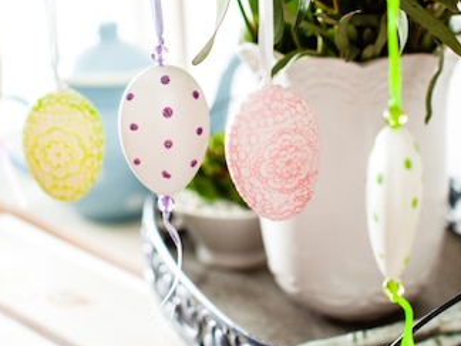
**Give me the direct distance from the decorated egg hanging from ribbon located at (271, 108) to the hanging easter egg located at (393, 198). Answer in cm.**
7.5 cm

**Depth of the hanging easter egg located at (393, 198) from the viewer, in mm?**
544 mm

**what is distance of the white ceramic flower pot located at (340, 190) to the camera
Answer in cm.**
72.4 cm

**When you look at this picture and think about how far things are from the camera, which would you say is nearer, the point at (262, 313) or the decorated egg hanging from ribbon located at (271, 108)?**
The decorated egg hanging from ribbon located at (271, 108)

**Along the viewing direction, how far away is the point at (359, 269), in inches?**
29.1 in

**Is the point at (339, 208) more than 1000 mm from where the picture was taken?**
No

